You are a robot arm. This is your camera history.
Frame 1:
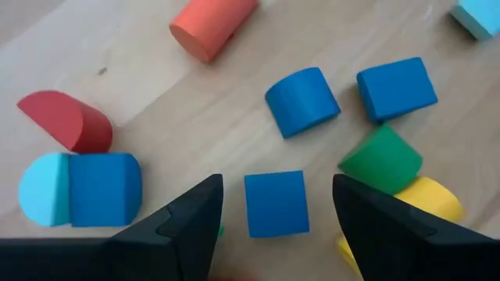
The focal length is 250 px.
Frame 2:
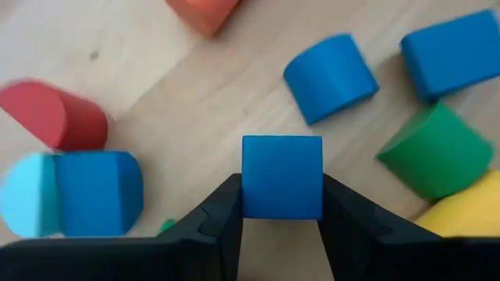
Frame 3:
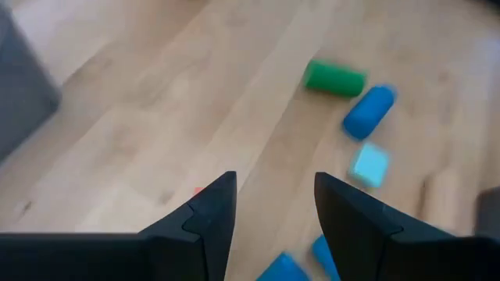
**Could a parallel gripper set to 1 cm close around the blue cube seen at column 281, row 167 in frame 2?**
no

